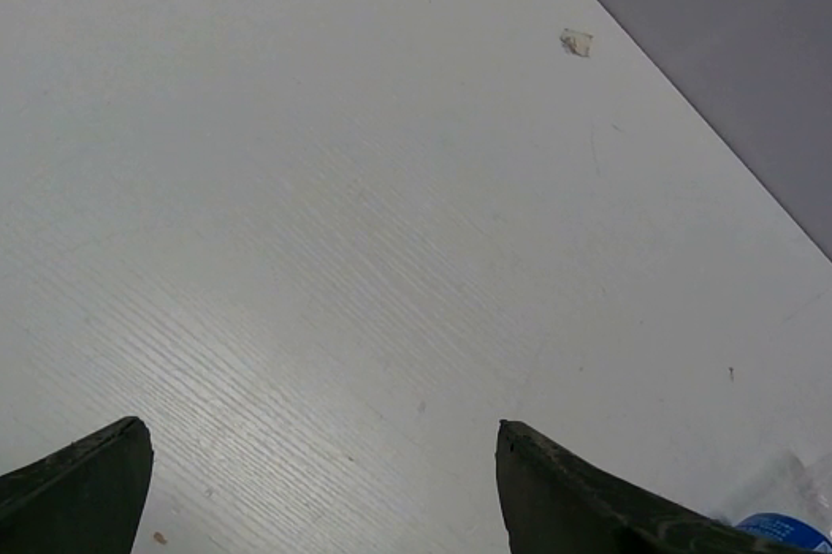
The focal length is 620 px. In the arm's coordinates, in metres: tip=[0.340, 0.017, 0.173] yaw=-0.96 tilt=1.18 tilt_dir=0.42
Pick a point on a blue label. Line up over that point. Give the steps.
Blue label: at (793, 531)
Where the gripper would land: (190, 476)
Error right in the image ≈ 0.341 m
Error up in the image ≈ -0.024 m
Image right, in the arm's axes = (cos(yaw), sin(yaw)) = (cos(-0.96), sin(-0.96)) = (0.574, -0.819)
Image up, in the arm's axes = (-sin(yaw), cos(yaw)) = (0.819, 0.574)
Move = error right * image right + error up * image up = 0.341 * (0.574, -0.819) + (-0.024) * (0.819, 0.574) = (0.176, -0.293) m
Target = tip + move = (0.340, 0.017) + (0.176, -0.293) = (0.516, -0.276) m
Distance to move = sqrt(0.176^2 + (-0.293)^2) = 0.342 m
Lined up before moving (within 0.02 m)? 0.342 >= 0.02, so no
